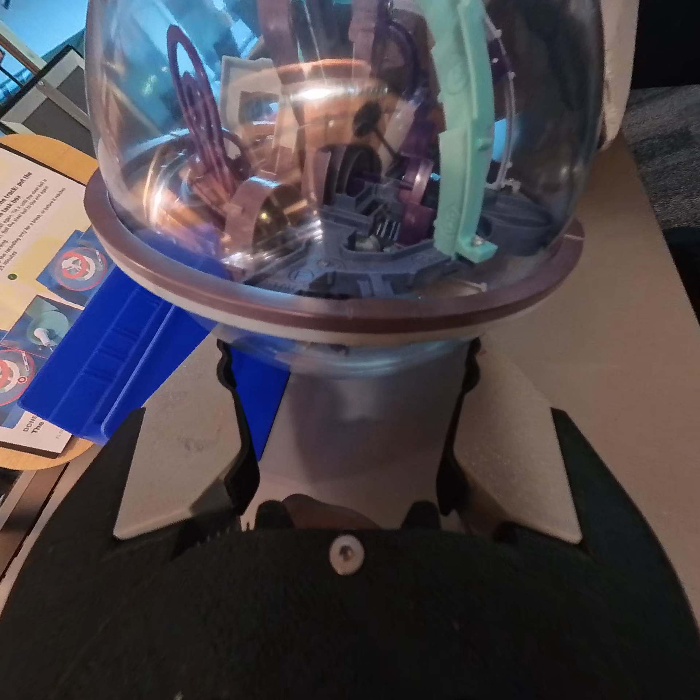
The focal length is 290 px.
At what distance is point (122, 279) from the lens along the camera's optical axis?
12.13 inches

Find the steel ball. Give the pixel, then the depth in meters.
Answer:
(365, 242), 0.067 meters

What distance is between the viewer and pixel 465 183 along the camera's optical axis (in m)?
0.062

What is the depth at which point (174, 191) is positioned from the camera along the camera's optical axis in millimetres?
71

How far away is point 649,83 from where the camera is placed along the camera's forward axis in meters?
0.221

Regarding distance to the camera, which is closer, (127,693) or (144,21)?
(127,693)

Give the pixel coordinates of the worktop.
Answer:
(591, 340)

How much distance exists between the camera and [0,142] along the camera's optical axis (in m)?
0.326

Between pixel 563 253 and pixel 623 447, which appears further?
pixel 623 447

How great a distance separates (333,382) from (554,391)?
0.128m

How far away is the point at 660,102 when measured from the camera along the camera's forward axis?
1.049m

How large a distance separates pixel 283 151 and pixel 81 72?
982mm

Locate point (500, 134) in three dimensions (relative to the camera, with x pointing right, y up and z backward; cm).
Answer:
(3.4, 4.9, -6.7)

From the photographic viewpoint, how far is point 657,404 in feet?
0.370

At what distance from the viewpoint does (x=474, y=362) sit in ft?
0.335

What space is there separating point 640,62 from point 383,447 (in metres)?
0.324

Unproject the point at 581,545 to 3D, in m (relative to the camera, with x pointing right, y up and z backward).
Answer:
(0.043, -0.036, -0.055)

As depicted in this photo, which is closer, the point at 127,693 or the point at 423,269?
the point at 127,693

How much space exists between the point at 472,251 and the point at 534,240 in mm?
22
